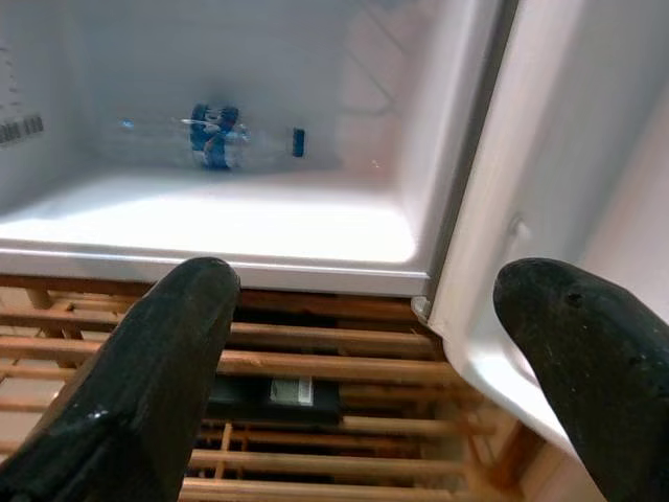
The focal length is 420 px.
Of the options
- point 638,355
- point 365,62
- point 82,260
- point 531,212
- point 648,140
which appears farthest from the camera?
point 365,62

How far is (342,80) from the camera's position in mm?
461

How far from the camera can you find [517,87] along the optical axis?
0.188 meters

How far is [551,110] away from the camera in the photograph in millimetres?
187

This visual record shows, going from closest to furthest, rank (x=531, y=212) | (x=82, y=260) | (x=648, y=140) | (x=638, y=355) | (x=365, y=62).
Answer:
(x=638, y=355) → (x=648, y=140) → (x=531, y=212) → (x=82, y=260) → (x=365, y=62)

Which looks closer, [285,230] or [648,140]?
[648,140]

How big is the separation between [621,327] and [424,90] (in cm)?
30.2

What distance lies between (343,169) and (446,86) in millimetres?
202

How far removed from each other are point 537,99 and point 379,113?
30.5 cm

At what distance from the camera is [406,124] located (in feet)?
1.327

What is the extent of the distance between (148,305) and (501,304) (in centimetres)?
7.7

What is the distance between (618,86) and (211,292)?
0.195 metres

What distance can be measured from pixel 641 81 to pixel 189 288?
0.660ft

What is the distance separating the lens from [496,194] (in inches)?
8.16

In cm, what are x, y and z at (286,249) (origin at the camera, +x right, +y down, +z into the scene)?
(-3.9, 0.3, 34.8)

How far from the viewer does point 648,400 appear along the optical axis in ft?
0.195

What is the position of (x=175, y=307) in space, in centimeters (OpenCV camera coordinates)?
(-2.7, 1.1, 7.1)

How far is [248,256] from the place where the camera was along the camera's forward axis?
34.7cm

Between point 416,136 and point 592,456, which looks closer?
point 592,456

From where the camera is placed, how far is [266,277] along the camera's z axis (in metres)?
0.357

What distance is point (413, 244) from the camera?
35.3 cm

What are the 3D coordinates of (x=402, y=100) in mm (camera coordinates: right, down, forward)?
(70, -147, 428)

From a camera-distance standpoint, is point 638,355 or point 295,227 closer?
point 638,355
